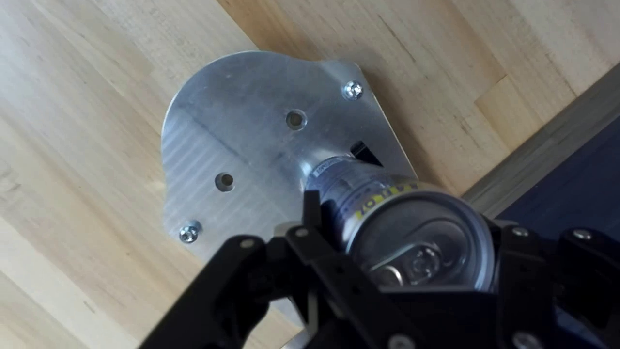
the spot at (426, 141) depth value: 11.5 inches
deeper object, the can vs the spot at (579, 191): the spot at (579, 191)
